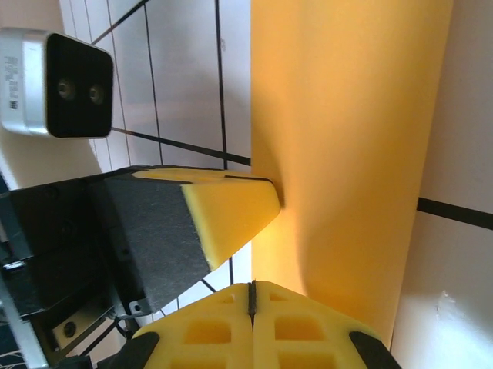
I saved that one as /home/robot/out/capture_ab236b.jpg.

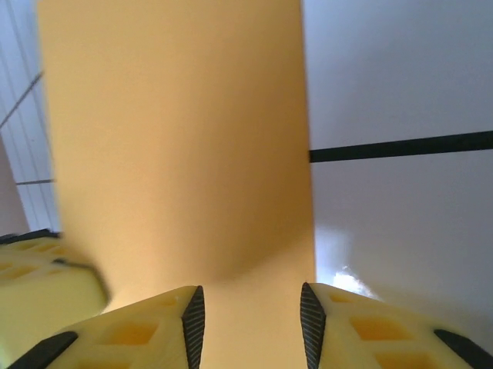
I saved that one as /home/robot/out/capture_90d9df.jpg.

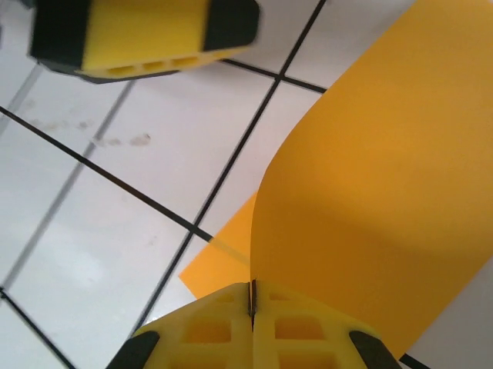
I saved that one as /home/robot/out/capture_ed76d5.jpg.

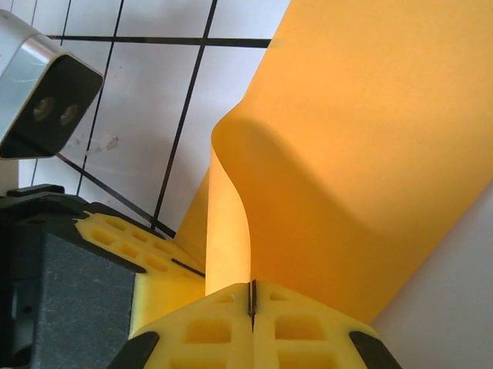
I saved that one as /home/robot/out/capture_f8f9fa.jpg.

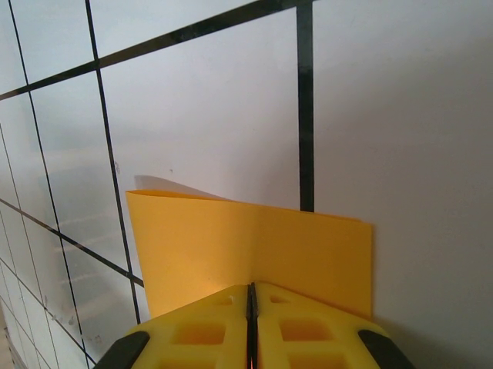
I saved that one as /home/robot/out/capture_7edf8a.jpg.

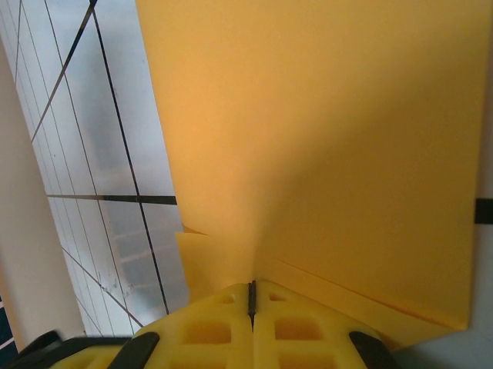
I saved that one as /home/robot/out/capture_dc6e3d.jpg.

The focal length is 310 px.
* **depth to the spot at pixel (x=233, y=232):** 10 centimetres
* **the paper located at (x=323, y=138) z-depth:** 6 centimetres
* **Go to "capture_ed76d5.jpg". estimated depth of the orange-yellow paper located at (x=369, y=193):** 14 centimetres
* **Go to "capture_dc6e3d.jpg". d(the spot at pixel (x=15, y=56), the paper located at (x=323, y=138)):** 54 centimetres
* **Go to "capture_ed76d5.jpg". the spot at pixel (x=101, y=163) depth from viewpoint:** 20 centimetres
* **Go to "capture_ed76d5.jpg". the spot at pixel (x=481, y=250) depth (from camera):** 13 centimetres
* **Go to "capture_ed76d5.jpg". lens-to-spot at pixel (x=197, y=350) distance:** 6 centimetres
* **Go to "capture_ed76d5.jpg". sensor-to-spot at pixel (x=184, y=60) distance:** 11 centimetres
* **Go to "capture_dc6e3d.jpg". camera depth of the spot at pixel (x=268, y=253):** 9 centimetres
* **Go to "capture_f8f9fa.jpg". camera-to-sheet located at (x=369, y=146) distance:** 10 centimetres
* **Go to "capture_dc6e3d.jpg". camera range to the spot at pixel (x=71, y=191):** 34 centimetres
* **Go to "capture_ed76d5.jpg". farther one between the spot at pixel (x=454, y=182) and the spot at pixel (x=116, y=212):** The spot at pixel (x=116, y=212)
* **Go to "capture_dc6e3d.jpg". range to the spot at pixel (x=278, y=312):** 7 centimetres
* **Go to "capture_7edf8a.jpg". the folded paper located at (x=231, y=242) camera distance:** 10 centimetres
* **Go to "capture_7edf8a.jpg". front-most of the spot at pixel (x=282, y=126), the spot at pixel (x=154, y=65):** The spot at pixel (x=282, y=126)
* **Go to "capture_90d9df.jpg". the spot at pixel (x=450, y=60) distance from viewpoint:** 7 centimetres
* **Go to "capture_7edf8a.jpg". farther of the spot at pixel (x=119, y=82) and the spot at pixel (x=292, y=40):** The spot at pixel (x=119, y=82)
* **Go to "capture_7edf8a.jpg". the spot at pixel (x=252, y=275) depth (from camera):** 9 centimetres
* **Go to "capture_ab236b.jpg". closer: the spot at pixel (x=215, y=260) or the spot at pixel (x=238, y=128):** The spot at pixel (x=215, y=260)
